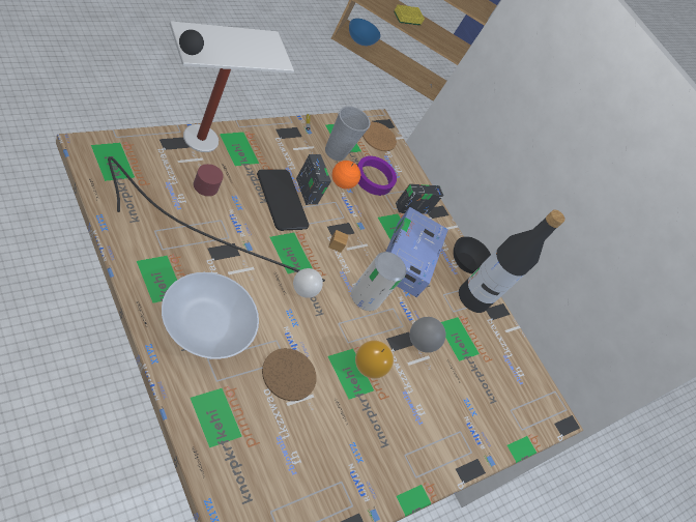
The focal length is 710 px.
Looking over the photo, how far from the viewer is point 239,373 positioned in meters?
1.230

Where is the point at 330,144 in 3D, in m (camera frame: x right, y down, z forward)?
(-0.039, -0.263, 1.601)

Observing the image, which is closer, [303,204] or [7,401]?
[303,204]

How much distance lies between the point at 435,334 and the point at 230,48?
65.9 centimetres

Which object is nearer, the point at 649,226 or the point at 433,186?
the point at 649,226

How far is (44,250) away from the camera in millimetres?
2034

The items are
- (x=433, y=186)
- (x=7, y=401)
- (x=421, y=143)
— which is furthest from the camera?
(x=421, y=143)

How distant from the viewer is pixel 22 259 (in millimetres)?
1991

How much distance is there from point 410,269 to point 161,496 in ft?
2.946

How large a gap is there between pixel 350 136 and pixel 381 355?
1.707ft

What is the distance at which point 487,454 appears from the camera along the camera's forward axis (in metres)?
1.345

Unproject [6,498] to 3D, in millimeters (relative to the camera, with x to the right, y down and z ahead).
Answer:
(-797, 555, 1644)

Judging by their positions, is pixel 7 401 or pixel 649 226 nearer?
pixel 649 226

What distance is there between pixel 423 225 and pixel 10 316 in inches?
45.03

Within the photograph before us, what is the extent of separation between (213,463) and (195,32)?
0.724 meters

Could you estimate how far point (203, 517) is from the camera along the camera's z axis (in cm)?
107.2

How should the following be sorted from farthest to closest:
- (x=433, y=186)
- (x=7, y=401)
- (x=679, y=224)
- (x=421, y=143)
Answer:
1. (x=421, y=143)
2. (x=7, y=401)
3. (x=433, y=186)
4. (x=679, y=224)

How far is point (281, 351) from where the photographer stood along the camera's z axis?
4.211 ft

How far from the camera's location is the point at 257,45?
1.338 m

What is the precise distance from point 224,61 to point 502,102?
73.9 centimetres

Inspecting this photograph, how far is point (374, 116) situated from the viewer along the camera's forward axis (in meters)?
1.774

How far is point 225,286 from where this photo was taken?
4.241ft

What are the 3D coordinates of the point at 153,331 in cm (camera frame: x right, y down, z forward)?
(-33.2, 12.1, 120.8)
